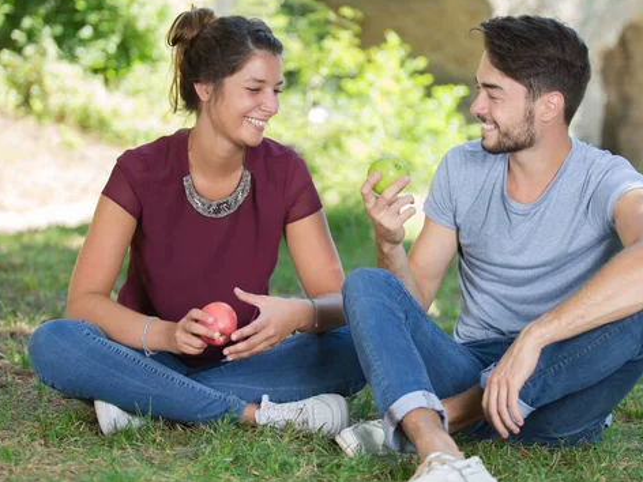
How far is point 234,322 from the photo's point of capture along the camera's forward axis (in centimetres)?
300

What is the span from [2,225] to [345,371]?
19.7 ft

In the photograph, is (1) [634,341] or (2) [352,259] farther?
(2) [352,259]

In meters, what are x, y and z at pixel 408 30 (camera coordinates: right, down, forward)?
(1.33, -3.24, 15.58)

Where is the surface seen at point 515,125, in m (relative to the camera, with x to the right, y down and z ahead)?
(0.60, -0.36, 3.12)

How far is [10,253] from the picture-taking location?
678cm

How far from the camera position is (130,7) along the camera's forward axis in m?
12.5

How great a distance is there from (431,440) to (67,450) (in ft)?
3.52

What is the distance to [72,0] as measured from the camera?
493 inches

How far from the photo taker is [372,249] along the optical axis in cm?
805

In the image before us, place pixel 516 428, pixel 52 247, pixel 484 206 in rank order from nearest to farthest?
pixel 516 428 → pixel 484 206 → pixel 52 247

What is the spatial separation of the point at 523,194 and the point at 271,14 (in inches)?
299

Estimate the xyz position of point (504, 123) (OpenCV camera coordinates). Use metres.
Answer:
(0.57, -0.37, 3.13)

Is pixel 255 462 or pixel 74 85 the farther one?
pixel 74 85

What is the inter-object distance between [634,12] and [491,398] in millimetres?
14738

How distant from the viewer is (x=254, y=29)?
3.33 m

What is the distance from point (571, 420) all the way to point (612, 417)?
860 mm

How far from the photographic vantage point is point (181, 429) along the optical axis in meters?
3.12

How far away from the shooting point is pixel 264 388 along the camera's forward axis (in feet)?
10.7

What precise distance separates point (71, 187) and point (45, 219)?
1102 millimetres

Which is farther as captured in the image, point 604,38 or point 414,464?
point 604,38

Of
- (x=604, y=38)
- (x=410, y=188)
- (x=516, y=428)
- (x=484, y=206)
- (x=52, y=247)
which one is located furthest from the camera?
(x=604, y=38)

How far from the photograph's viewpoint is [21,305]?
519 cm
